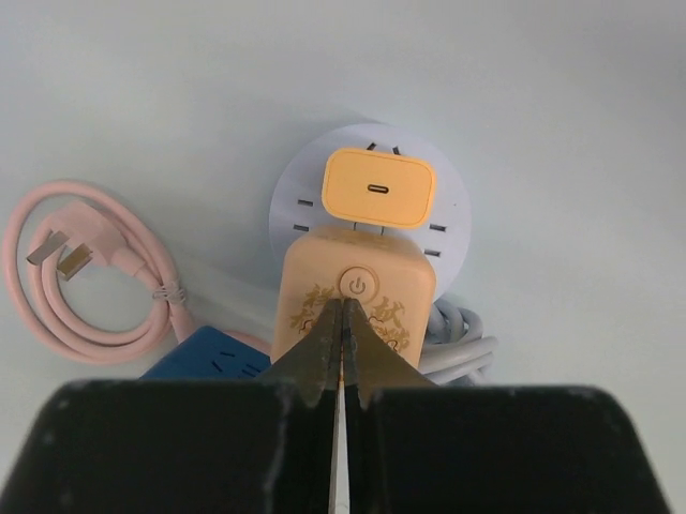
Question: Does the direction the gripper faces take it within 3 centimeters of the round socket hub at (450, 182)?
Answer: no

Question: left or right of the jaws: the blue block at (210, 362)
Answer: left

Question: is the small orange charger at (381, 186) left of the jaws
Answer: no

Question: Sideways move to line up with the large orange plug at (356, 281), please.
Answer: 0.6 centimeters right

Question: Along the gripper's axis, how far is the small orange charger at (381, 186) ahead of the jaws?
Answer: approximately 3.8 centimeters

Question: How much does the wrist need to advance for the fingertips to be even with the round socket hub at (450, 182)?
Answer: approximately 7.4 centimeters

Question: Where along the depth axis is the large orange plug at (356, 281), counting from the camera?
Answer: approximately 14.8 centimeters

